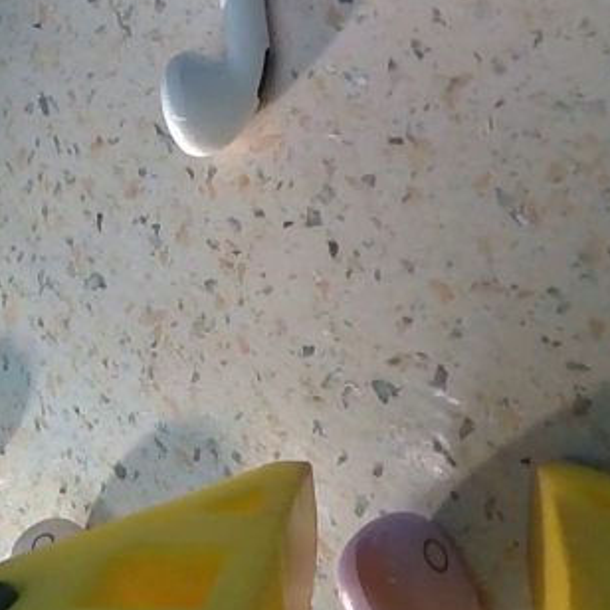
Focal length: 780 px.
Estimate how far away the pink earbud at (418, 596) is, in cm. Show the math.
Actual span ~ 1.8 cm
Endpoints: (339, 596), (480, 596)
Apparent span = 480 - 339 = 141 px
Distance = focal length * actual span / apparent span = 780 * 1.8 / 141 = 10.0 cm
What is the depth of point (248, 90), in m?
0.113
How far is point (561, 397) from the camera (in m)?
0.091
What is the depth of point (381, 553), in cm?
9.5
